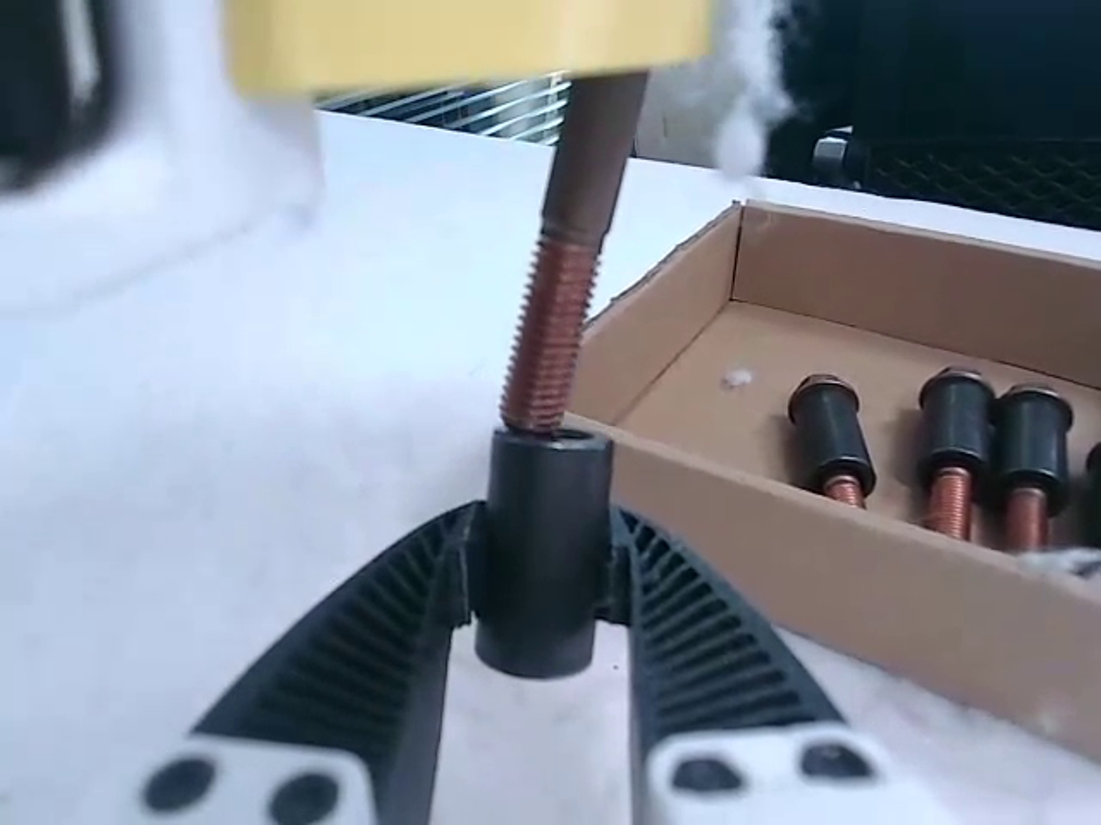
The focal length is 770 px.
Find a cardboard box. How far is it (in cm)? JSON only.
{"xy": [778, 293], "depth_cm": 29.8}
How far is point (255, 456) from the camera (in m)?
0.263
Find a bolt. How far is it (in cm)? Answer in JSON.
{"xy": [823, 404], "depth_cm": 22.6}
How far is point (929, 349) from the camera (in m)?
0.274
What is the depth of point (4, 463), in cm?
26.5
